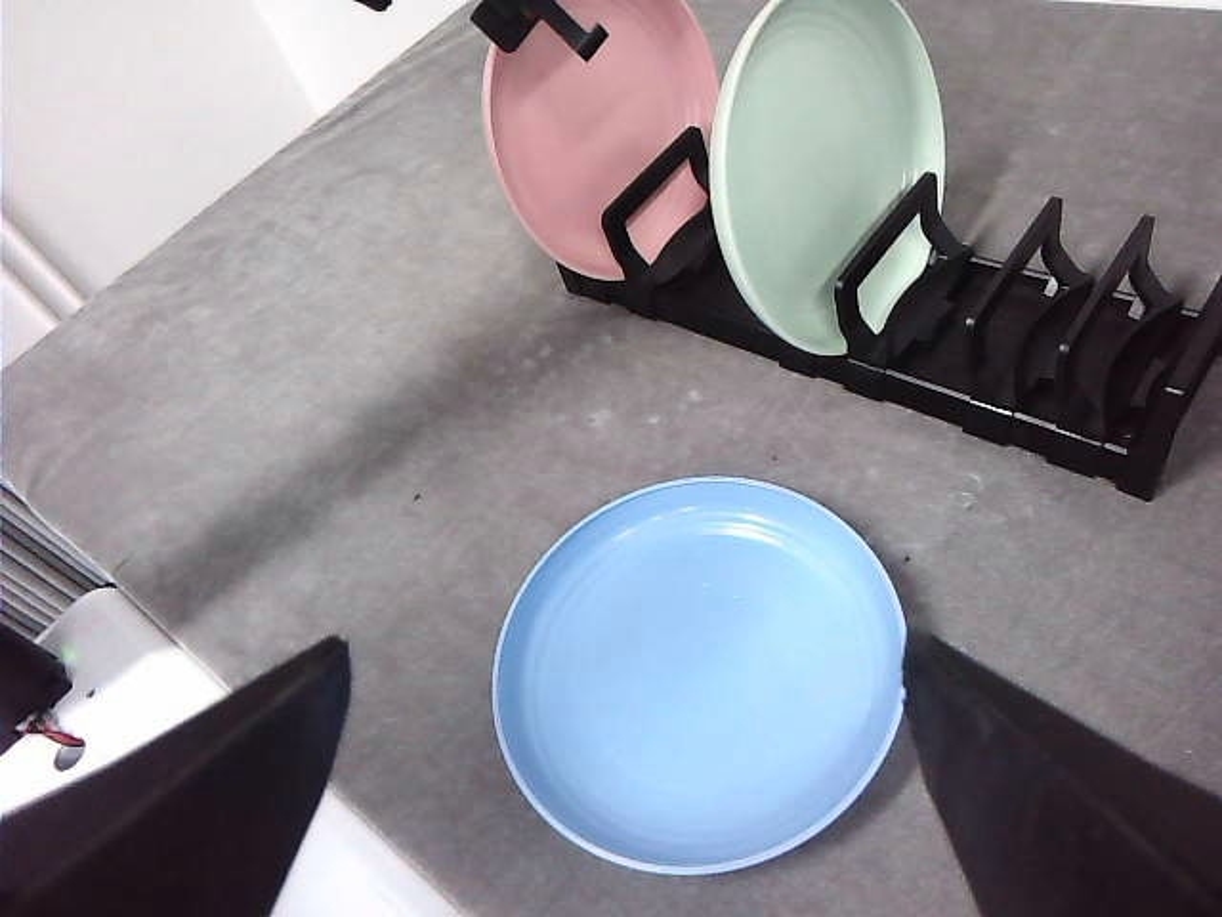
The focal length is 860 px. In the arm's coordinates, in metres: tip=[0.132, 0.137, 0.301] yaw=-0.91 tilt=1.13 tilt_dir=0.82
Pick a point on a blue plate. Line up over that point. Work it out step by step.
Blue plate: pixel (697, 669)
Where the gripper would land: below the image
Gap right in the image ≈ -0.050 m
Gap up in the image ≈ 0.145 m
Image right, in the arm's axes = (cos(yaw), sin(yaw)) = (cos(-0.91), sin(-0.91)) = (0.614, -0.790)
Image up, in the arm's axes = (-sin(yaw), cos(yaw)) = (0.790, 0.614)
Move = gap right × image right + gap up × image up = -0.050 × (0.614, -0.790) + 0.145 × (0.790, 0.614) = (0.084, 0.129) m
Target = tip + move = (0.132, 0.137) + (0.084, 0.129) = (0.216, 0.266) m
Distance to move = √(0.084² + 0.129²) = 0.154 m
Lined up before moving (within 0.02 m)? 0.154 ≥ 0.02, so no
